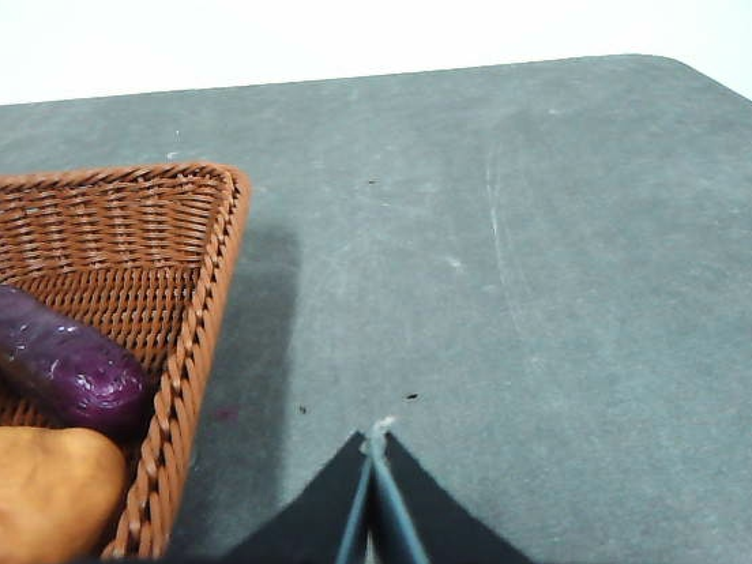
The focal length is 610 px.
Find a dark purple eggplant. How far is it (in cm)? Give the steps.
Position in the image: (57, 360)
Endpoints: (26, 397), (75, 320)
Apparent size = sqrt((75 - 26)**2 + (397 - 320)**2) = 91 px
Physical size ~ 3.6 cm
Distance from the camera = focal length * physical size / apparent size = 610 * 3.6 / 91 = 24.1 cm
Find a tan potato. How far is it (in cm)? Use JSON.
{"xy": [8, 506], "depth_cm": 17.9}
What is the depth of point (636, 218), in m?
0.417
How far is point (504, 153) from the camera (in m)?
0.514
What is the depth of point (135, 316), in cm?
33.6
